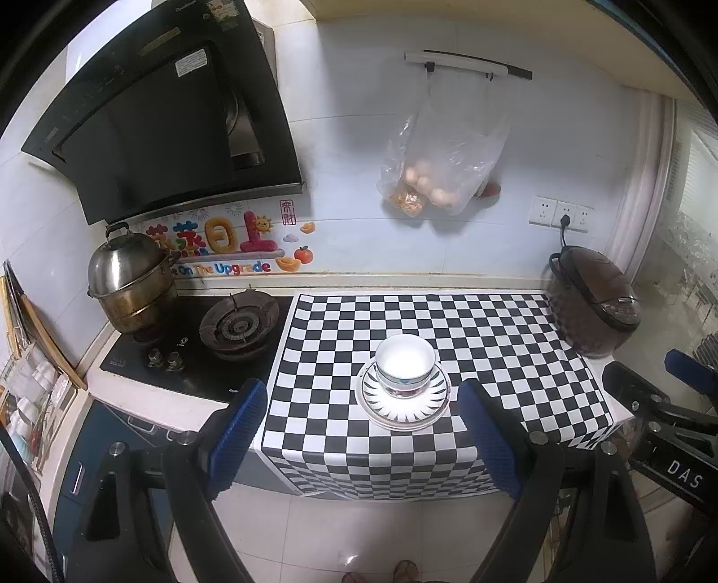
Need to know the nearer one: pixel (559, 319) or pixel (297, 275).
Pixel (559, 319)
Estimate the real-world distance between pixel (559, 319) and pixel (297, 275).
0.842 m
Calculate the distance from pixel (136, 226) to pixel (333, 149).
0.814 m
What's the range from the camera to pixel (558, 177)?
0.587 m
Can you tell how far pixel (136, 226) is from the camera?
0.767 m
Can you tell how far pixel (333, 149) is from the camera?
0.625 m
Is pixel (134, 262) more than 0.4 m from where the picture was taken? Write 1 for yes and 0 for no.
1
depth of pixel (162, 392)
0.568 m
